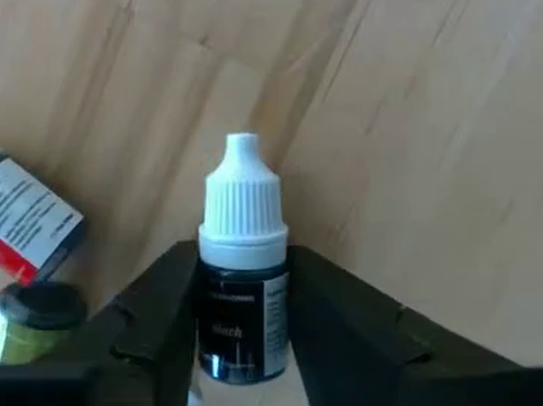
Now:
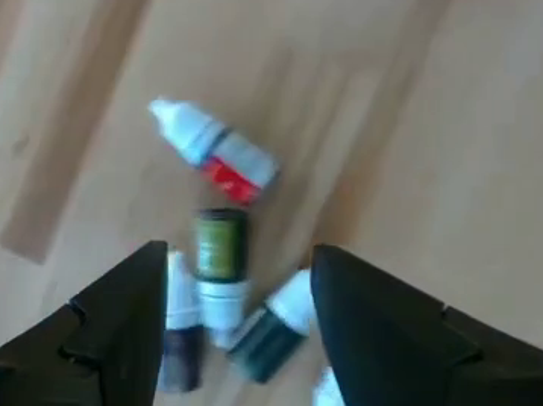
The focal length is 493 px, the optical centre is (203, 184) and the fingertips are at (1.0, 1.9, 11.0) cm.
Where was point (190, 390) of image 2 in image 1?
out of view
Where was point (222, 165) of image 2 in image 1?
out of view
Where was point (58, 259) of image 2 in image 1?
out of view
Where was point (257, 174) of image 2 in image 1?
[32, 243]
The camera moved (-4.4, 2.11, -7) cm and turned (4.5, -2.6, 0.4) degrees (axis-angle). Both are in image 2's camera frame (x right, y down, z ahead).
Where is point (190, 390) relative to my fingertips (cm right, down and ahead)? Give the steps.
Match in image 1: out of view, so can't triangulate
Estimated depth: about 17.2 cm
Right of the camera = (x - centre x) * depth / focal length = (190 - 203) * 17.2 / 493 = -0.5 cm
Down from the camera = (y - centre y) * depth / focal length = (390 - 184) * 17.2 / 493 = 7.2 cm
Offset = (right, down, depth) - fingertips = (-0.5, 7.2, 17.2) - (1.0, 1.9, 11.0) = (-1.5, 5.3, 6.2) cm
Between the fingers? no
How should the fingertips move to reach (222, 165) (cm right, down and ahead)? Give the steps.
Match in image 1: out of view, so can't triangulate
Estimated depth: about 16.1 cm
Right of the camera = (x - centre x) * depth / focal length = (222 - 203) * 16.1 / 493 = 0.6 cm
Down from the camera = (y - centre y) * depth / focal length = (165 - 184) * 16.1 / 493 = -0.6 cm
Offset = (right, down, depth) - fingertips = (0.6, -0.6, 16.1) - (1.0, 1.9, 11.0) = (-0.4, -2.5, 5.1) cm
Between the fingers? no
